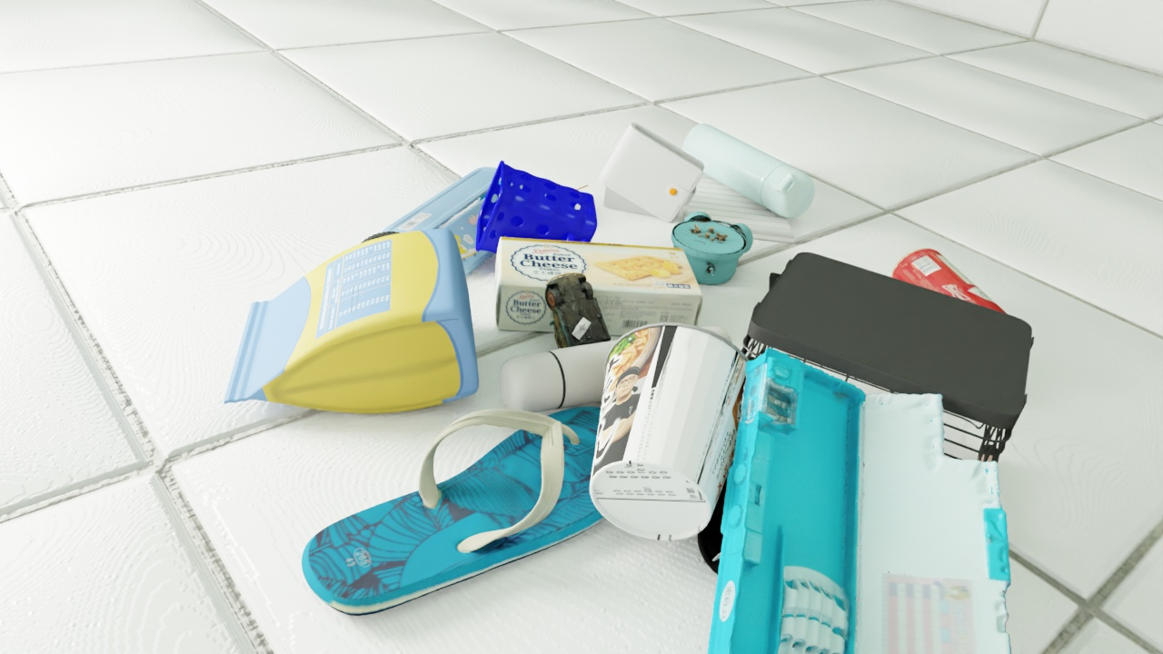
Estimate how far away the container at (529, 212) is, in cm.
93.3
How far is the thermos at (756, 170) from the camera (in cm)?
117.0
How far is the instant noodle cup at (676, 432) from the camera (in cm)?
61.8
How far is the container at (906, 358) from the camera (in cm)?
71.4
